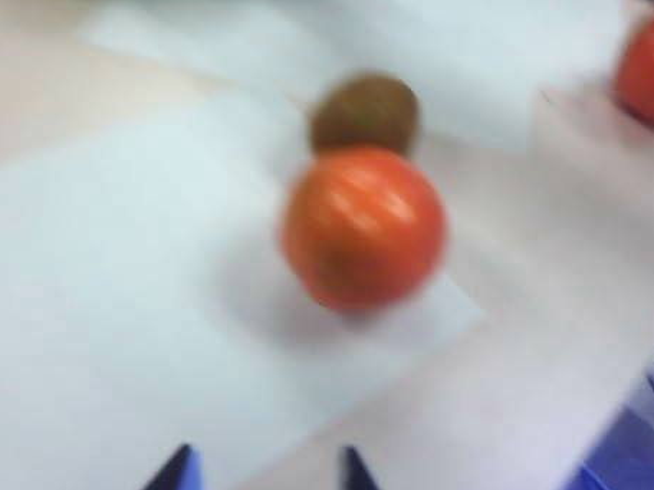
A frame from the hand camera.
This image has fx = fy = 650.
Sliding the orange-red fruit located at [365, 226] over to the brown kiwi would move it in the image in this vertical direction: up.
Looking at the gripper, you'd find the brown kiwi off to the right in this shot.
Compared with the orange-red fruit located at [365, 226], the jaws are further to the left in the image.
